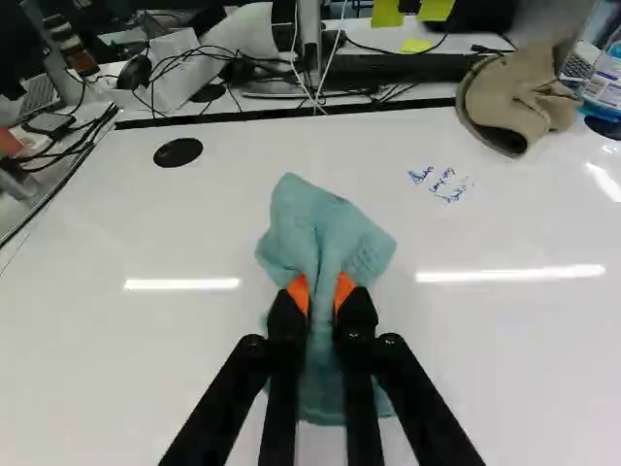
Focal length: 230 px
camera-to-crumpled beige cap distance: 16.6in
pixel of the white table: (205, 228)
the green towel range from camera: 6.3in
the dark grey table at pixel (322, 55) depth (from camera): not in this picture
